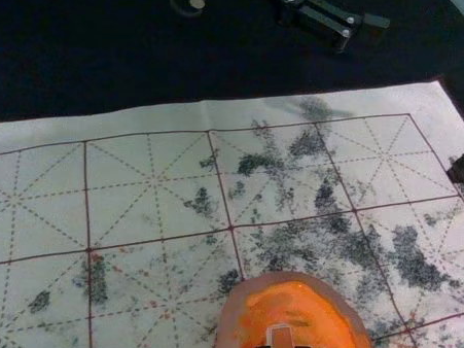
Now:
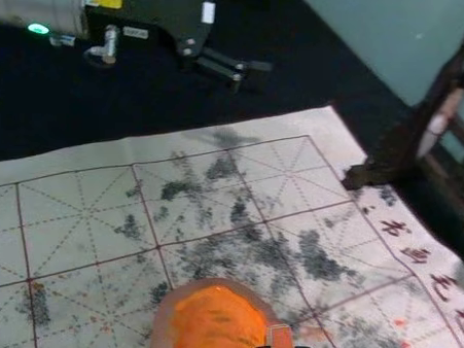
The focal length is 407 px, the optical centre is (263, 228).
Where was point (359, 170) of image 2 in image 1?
out of view
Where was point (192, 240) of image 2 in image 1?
[270, 224]
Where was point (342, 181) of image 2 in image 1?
[447, 171]
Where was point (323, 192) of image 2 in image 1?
[425, 181]
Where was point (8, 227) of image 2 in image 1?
[72, 188]
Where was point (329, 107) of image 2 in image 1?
[437, 83]
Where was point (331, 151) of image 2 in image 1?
[437, 135]
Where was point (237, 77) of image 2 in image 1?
[346, 33]
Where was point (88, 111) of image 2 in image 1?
[166, 68]
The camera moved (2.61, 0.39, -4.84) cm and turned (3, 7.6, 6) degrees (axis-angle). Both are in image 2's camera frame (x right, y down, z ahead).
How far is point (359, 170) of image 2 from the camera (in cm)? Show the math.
In image 1: out of view, so can't triangulate
Depth by eye: about 40.0 cm
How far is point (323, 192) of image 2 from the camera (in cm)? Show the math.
In image 1: (425, 181)
Lens distortion: small
With the camera's turn undone = (425, 181) rotated by (-3, -7.6, -6) degrees = (360, 191)
Shift in x = 360 - 323 = 37 px
Pixels from centre = 360 - 263 = 97 px
Depth = (focal length * move right - pixels from centre * move ahead) / shift = (407 * 2.61 - 97 * (-4.84)) / 37 = (1062.27 - (-469.48)) / 37 = 1531.75 / 37 = 41.4 cm
